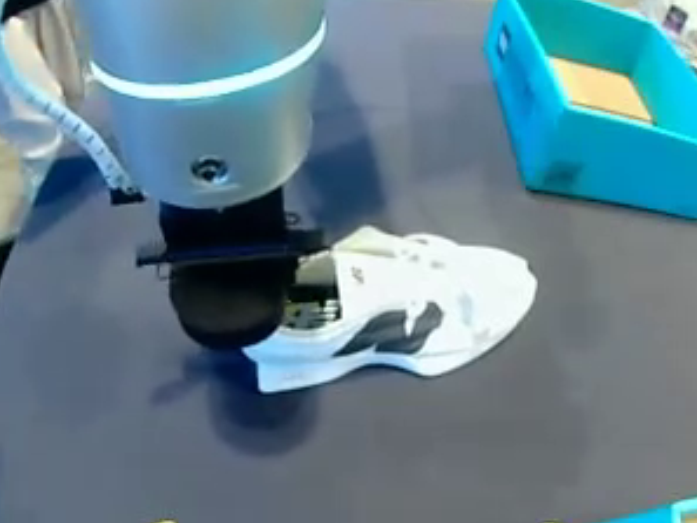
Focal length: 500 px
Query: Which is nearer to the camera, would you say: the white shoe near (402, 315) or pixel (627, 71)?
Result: The white shoe near (402, 315)
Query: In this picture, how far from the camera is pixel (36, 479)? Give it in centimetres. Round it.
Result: 37 centimetres
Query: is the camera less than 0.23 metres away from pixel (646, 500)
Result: No
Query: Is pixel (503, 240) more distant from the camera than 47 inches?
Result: No
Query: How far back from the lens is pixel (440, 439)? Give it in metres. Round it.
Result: 0.42 metres
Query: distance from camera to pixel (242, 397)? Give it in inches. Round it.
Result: 17 inches
